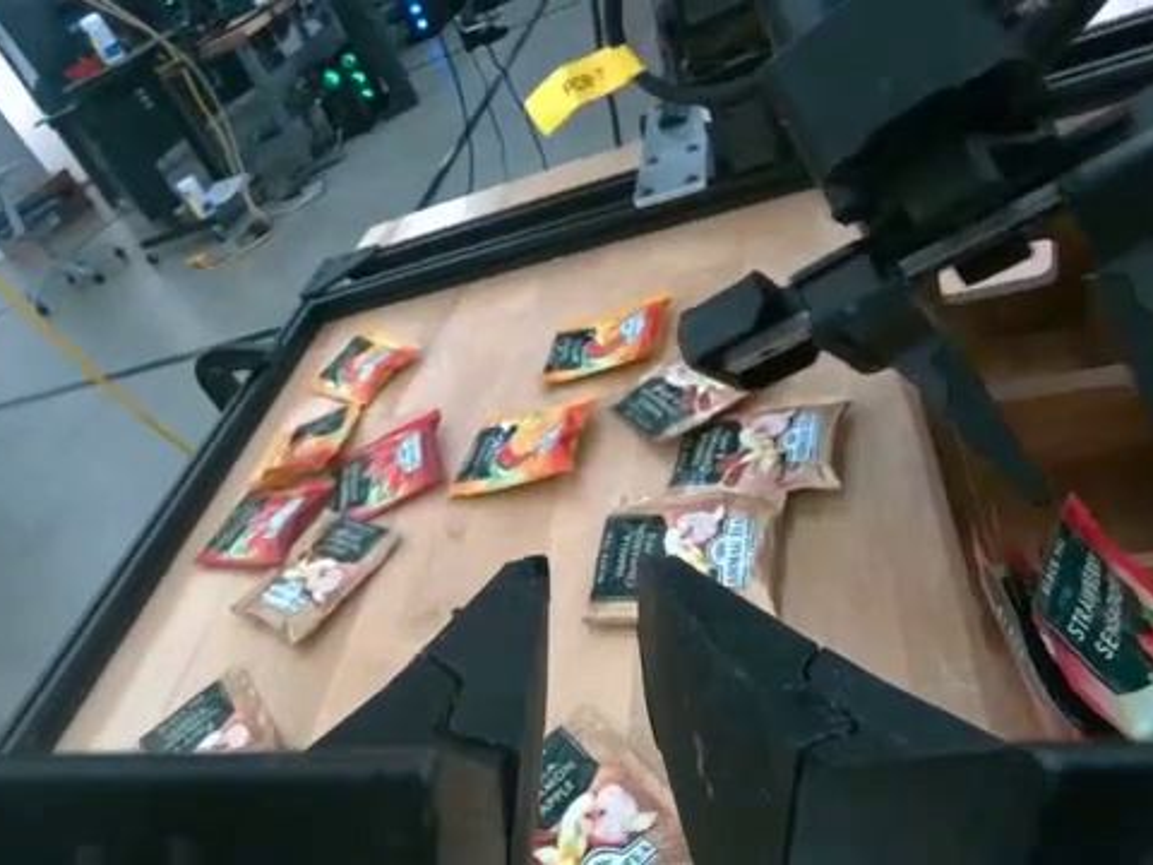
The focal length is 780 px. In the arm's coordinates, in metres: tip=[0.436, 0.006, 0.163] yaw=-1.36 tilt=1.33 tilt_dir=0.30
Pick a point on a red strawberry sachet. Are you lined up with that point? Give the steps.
Red strawberry sachet: pixel (1146, 661)
Where the gripper would land if lowered straight down: below the image
Error right in the image ≈ 0.101 m
Error up in the image ≈ 0.034 m
Image right, in the arm's axes = (cos(yaw), sin(yaw)) = (cos(-1.36), sin(-1.36)) = (0.209, -0.978)
Image up, in the arm's axes = (-sin(yaw), cos(yaw)) = (0.978, 0.209)
Move = error right × image right + error up × image up = 0.101 × (0.209, -0.978) + 0.034 × (0.978, 0.209) = (0.054, -0.092) m
New position = tip + move = (0.436, 0.006) + (0.054, -0.092) = (0.490, -0.086) m
Distance to move = √(0.054² + (-0.092)²) = 0.107 m
Lined up (within 0.02 m)? 0.107 ≥ 0.02, so no
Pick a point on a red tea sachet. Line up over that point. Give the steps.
Red tea sachet: pixel (390, 469)
Where the gripper would land if lowered straight down: below the image
Error right in the image ≈ -0.142 m
Error up in the image ≈ 0.276 m
Image right, in the arm's axes = (cos(yaw), sin(yaw)) = (cos(-1.36), sin(-1.36)) = (0.209, -0.978)
Image up, in the arm's axes = (-sin(yaw), cos(yaw)) = (0.978, 0.209)
Move = error right × image right + error up × image up = -0.142 × (0.209, -0.978) + 0.276 × (0.978, 0.209) = (0.240, 0.197) m
New position = tip + move = (0.436, 0.006) + (0.240, 0.197) = (0.676, 0.203) m
Distance to move = √(0.240² + 0.197²) = 0.310 m
Lined up already (within 0.02 m)? 0.310 ≥ 0.02, so no
